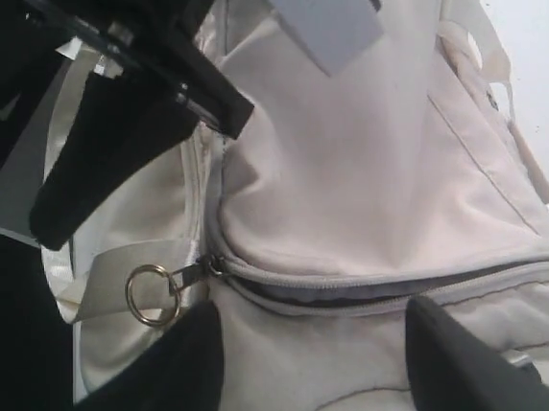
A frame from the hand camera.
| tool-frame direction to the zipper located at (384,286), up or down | down |
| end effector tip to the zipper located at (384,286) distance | 0.15 m |
